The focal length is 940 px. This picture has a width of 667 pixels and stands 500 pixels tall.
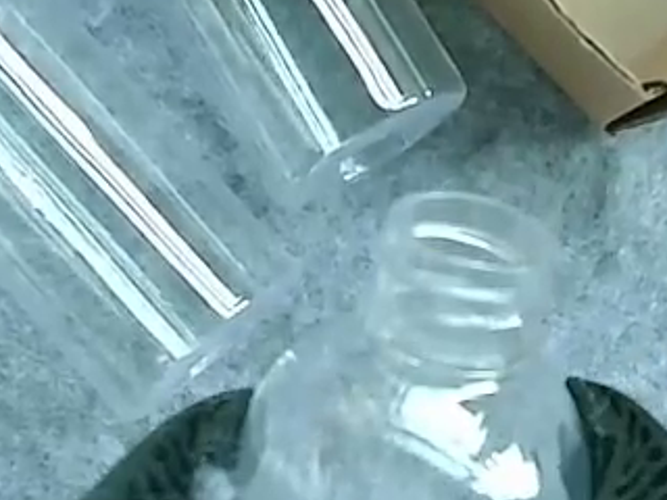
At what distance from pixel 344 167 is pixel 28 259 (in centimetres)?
6.6

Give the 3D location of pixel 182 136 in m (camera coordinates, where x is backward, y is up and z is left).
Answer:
(-0.197, 0.023, 0.031)

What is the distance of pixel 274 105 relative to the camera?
0.645ft

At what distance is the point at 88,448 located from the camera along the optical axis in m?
0.196

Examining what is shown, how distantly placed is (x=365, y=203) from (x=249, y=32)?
0.042 metres

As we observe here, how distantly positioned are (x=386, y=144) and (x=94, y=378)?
7.5 centimetres

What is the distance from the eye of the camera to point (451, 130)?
0.644ft

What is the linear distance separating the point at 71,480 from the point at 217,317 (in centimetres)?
4.3

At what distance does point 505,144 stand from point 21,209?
0.326 ft

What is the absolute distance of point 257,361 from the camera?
0.642 feet

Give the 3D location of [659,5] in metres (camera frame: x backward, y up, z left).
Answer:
(-0.193, 0.052, -0.069)

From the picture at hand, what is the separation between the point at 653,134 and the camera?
0.639 feet

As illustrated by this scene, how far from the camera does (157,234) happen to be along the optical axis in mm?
197

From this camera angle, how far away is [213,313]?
19.6cm

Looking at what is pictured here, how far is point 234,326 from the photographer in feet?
0.642

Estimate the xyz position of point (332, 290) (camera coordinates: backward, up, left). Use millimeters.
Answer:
(-196, -8, 0)

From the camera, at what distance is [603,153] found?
195mm

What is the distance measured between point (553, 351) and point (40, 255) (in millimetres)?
107
